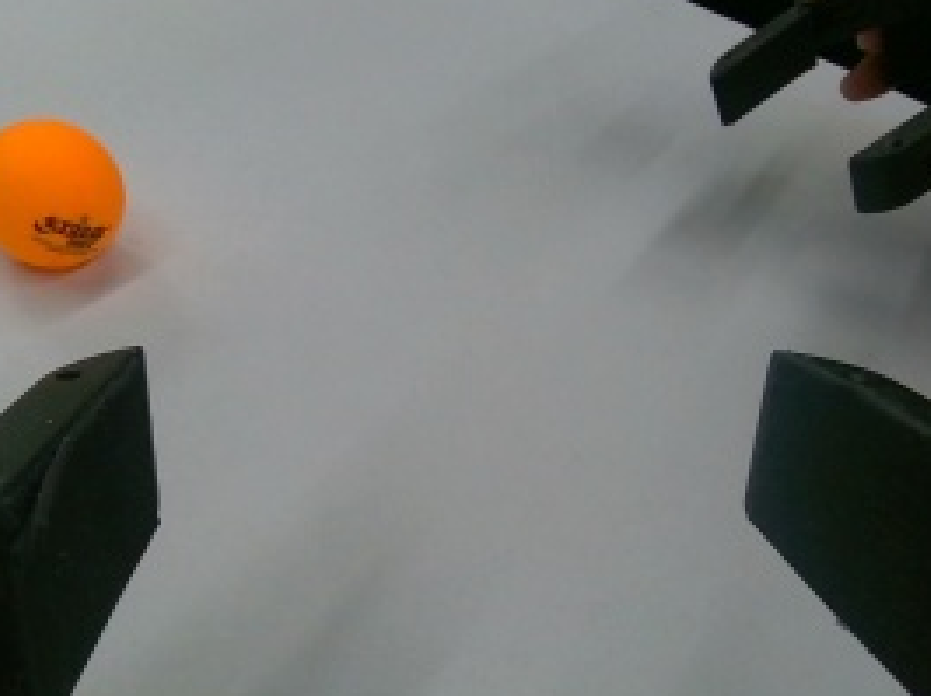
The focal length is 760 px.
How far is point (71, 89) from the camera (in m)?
0.28
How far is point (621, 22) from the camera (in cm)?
42.1
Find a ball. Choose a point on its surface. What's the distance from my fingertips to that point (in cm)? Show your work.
Where the fingertips would meet: pixel (442, 395), depth ≈ 11.2 cm
Ball: pixel (50, 194), depth ≈ 19.7 cm
Forward = object depth - fingertip depth = 19.7 - 11.2 = 8.5 cm
Right of the fingertips ≈ -9.4 cm
Down from the fingertips ≈ -5.1 cm
Straight-line distance = sqrt(forward^2 + right^2 + down^2) = sqrt(8.5^2 + (-9.4)^2 + (-5.1)^2) = 13.7 cm
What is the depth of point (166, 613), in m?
0.16
